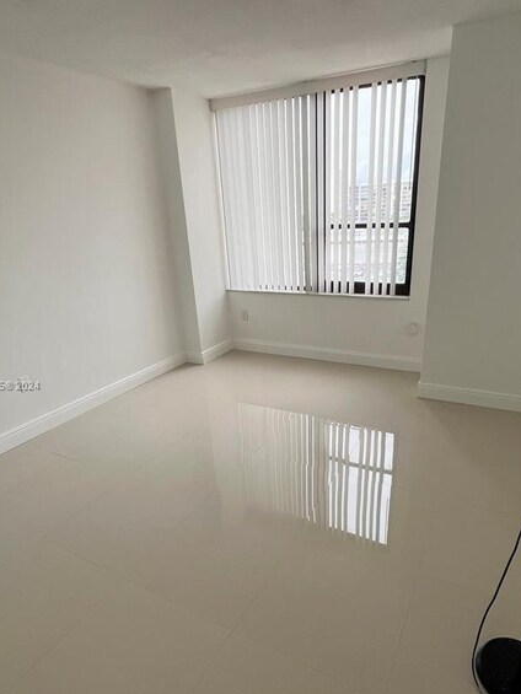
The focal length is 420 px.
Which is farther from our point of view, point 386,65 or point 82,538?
point 386,65

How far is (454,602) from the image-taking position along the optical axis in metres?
1.53

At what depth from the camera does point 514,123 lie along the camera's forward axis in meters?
2.59

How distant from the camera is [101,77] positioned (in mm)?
3353

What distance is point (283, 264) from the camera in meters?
4.23

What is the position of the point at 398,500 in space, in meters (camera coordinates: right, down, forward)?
(0.73, 0.82, 2.12)

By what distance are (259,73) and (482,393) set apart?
2.93m

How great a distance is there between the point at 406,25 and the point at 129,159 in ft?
7.25

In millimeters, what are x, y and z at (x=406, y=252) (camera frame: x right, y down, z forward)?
(1245, -780, 3642)

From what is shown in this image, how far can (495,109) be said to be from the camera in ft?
8.59

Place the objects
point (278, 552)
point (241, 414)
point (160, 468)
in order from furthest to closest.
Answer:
point (241, 414)
point (160, 468)
point (278, 552)

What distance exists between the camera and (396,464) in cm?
243

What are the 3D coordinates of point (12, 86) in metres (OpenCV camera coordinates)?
(-1.52, -1.58, 2.82)

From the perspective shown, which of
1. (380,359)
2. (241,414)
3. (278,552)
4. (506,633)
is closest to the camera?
(506,633)

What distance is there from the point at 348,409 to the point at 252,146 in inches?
102

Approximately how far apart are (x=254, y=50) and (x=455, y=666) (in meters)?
3.44

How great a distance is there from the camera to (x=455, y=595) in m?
1.56

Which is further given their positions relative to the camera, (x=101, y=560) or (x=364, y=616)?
(x=101, y=560)

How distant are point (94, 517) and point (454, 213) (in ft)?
9.49

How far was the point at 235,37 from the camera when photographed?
270 cm

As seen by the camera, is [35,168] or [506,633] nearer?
[506,633]

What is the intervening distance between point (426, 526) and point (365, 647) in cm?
73

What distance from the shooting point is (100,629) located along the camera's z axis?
1532mm
